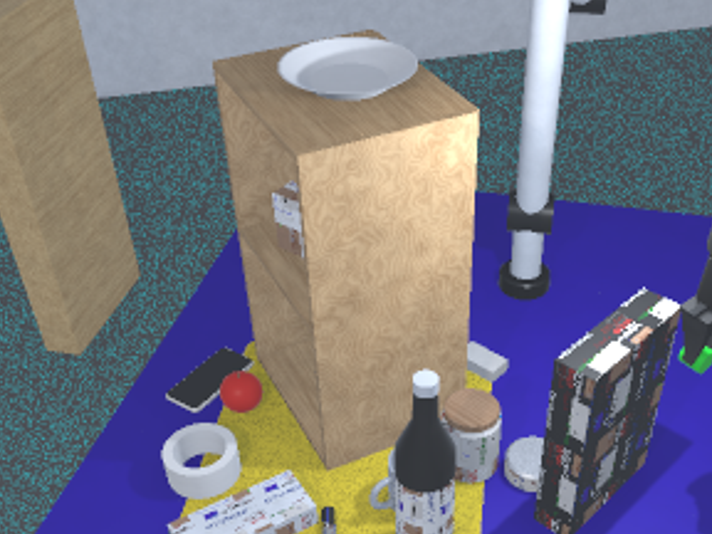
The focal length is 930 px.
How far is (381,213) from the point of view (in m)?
1.13

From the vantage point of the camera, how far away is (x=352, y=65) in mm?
1228

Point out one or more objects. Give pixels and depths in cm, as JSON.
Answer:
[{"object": "plate", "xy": [347, 67], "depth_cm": 122.2}, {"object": "box", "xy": [604, 411], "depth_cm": 110.0}, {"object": "jar", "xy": [473, 433], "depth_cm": 123.8}]

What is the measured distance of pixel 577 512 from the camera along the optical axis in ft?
3.88

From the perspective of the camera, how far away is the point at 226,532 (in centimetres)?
119.6

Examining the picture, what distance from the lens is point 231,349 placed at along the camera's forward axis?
1569 millimetres

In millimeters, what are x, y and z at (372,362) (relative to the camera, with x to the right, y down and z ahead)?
(22, 130, 1253)

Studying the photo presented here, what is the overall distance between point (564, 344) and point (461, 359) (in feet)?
0.96

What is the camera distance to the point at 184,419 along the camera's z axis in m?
1.43

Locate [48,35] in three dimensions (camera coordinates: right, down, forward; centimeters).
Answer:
(-84.5, -62.7, 271.8)

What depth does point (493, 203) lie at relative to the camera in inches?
75.74

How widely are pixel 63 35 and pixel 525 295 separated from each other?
1.75 metres

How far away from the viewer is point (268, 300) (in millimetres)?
1482

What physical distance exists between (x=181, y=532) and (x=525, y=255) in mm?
764

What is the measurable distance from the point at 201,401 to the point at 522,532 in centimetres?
54.5
